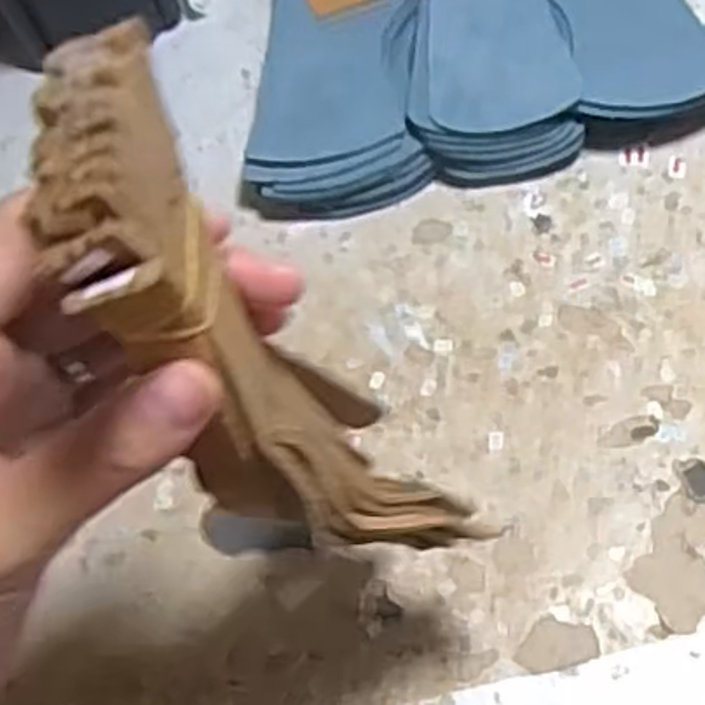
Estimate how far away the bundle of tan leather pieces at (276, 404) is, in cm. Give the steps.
Endpoints: (60, 45), (410, 548)
Physical size ≈ 14.5 cm
Size in the image = √((410 − 60)² + (548 − 45)²) = 613 px
Focal length ≈ 1070 px
Distance from the camera = focal length × physical size ÷ size in the image = 1070 × 14.5 ÷ 613 = 25.3 cm
